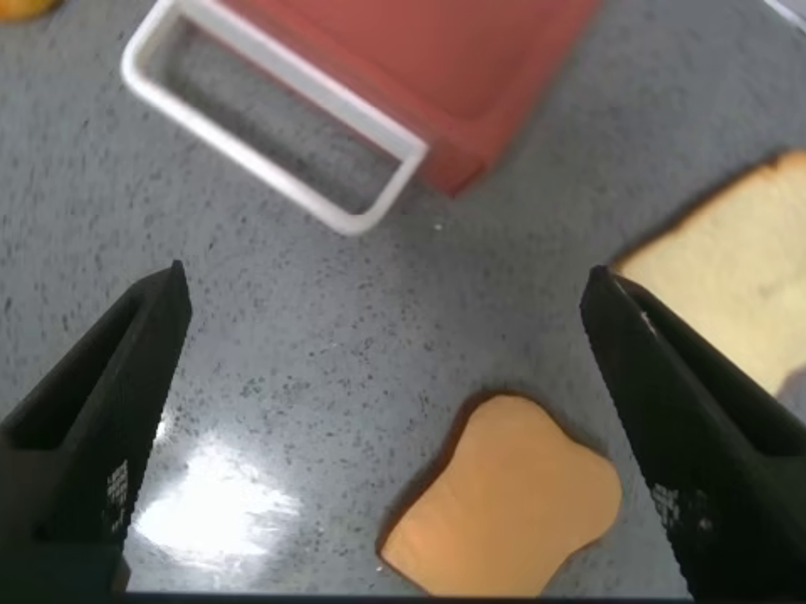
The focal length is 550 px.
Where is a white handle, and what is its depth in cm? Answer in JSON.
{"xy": [240, 151], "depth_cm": 26.3}
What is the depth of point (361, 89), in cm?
23.8
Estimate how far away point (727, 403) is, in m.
0.086
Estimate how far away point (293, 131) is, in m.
0.308
